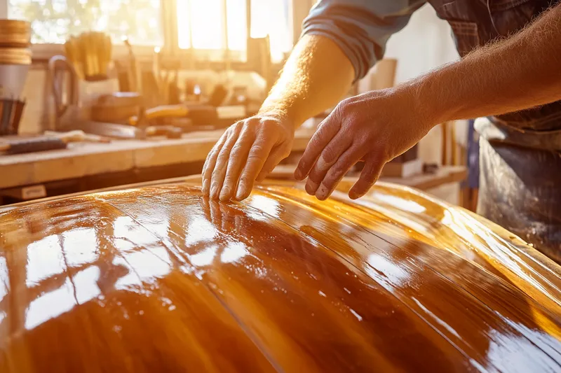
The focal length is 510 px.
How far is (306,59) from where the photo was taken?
5.36 feet

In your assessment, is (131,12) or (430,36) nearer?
(131,12)

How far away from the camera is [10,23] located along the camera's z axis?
96.3 inches

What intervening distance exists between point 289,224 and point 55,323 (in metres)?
0.47

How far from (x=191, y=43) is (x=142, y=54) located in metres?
0.44

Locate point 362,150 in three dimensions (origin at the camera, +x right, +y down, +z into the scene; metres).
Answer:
(0.18, -0.08, 1.13)

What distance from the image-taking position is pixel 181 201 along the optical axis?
1.06 metres

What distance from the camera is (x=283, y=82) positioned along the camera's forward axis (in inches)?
61.6

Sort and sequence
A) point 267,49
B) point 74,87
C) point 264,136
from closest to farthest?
point 264,136 → point 74,87 → point 267,49

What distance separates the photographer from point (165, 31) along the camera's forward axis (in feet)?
13.8

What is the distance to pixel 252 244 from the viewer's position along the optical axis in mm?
824

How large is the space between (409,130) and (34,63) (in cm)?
268

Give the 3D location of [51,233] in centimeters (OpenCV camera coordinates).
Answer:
(-38, 8, 84)

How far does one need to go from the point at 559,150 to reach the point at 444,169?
2.08 metres

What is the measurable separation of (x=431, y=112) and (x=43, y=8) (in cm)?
328

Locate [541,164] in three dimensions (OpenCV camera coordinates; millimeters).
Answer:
(819, -68, 1589)

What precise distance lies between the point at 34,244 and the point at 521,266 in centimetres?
88

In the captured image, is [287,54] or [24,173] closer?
[24,173]

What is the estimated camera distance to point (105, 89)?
3.37 meters

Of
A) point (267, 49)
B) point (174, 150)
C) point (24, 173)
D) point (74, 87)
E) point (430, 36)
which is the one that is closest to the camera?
point (24, 173)

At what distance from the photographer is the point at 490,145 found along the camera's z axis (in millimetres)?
1804

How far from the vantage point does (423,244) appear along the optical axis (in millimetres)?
981

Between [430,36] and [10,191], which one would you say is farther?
[430,36]
